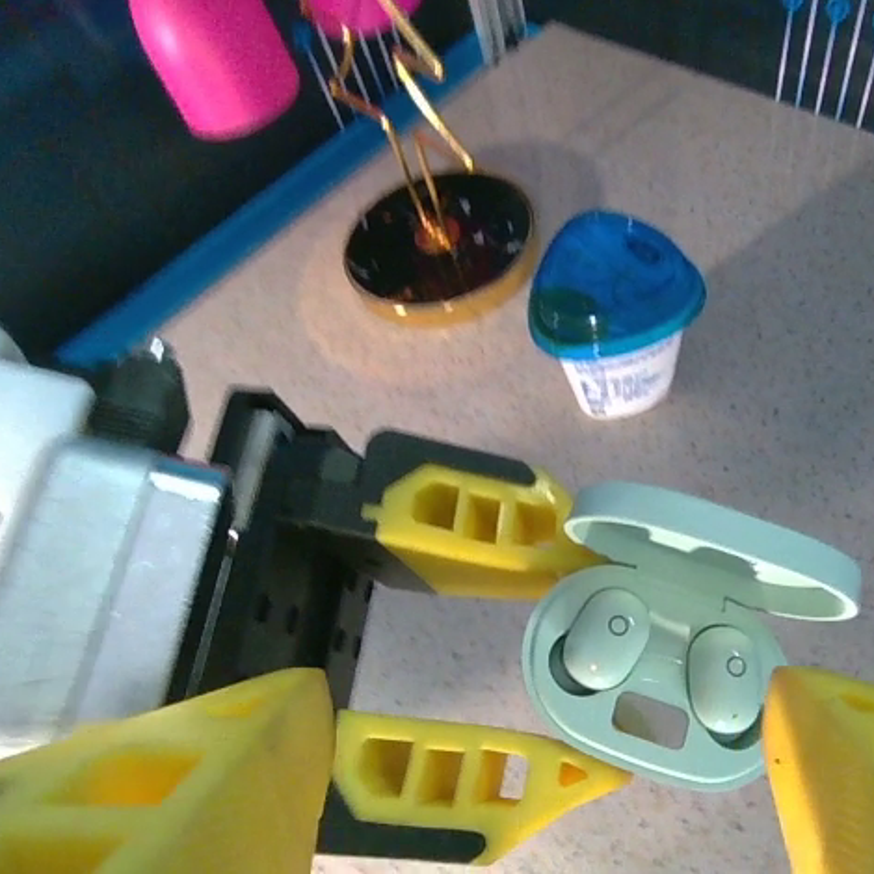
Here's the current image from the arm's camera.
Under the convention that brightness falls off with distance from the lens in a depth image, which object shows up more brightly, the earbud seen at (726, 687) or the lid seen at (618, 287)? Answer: the earbud
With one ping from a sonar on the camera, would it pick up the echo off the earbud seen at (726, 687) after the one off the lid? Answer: no
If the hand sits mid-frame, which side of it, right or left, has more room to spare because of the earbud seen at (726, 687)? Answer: left
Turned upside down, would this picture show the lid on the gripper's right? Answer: no
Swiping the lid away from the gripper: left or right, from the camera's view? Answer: right
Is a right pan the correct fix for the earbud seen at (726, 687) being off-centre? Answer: yes
